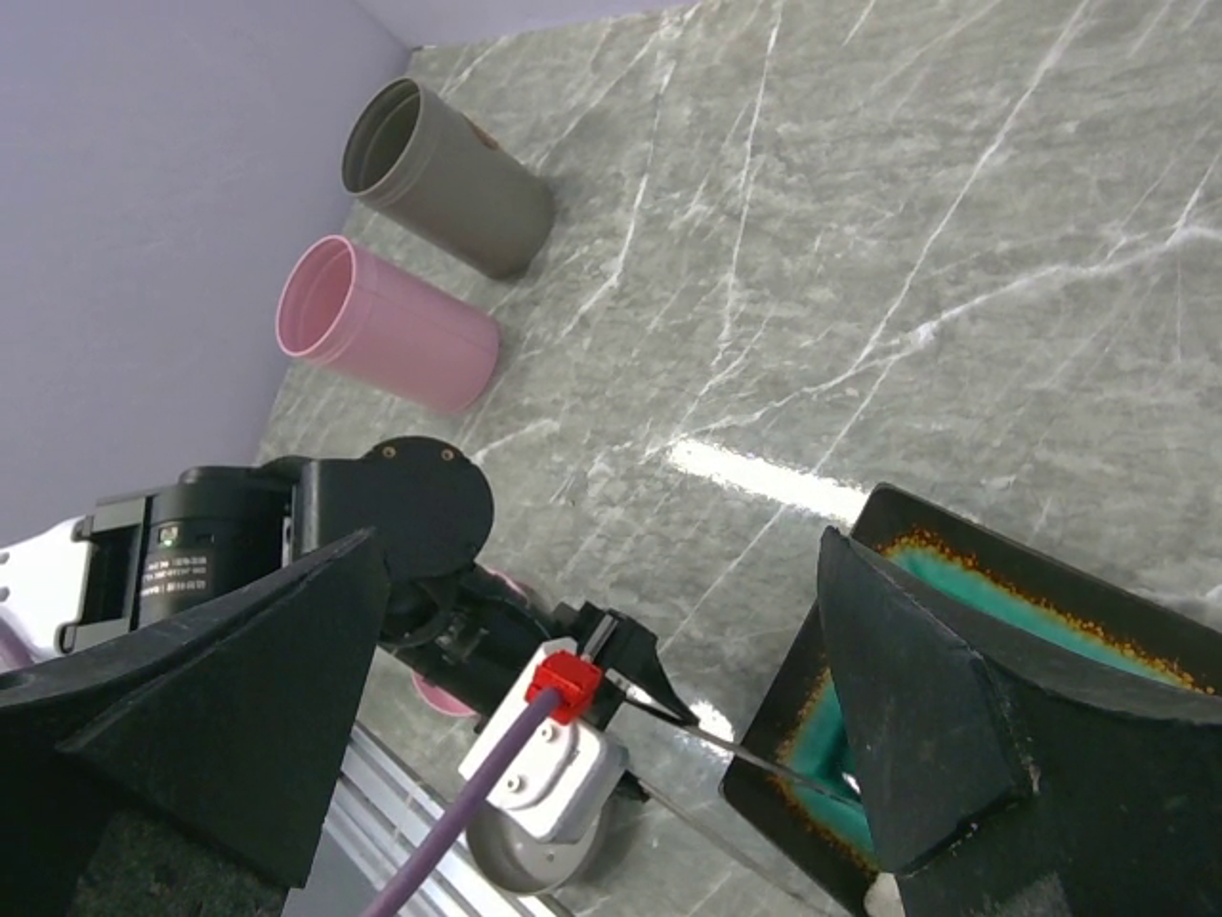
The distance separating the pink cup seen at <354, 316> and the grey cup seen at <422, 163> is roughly 13 cm.
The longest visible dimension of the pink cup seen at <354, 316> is 18 cm.
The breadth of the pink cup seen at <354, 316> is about 9 cm.
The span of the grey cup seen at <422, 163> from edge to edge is 10 cm.
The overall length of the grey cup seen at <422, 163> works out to 19 cm.
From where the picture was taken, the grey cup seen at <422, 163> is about 59 cm away.
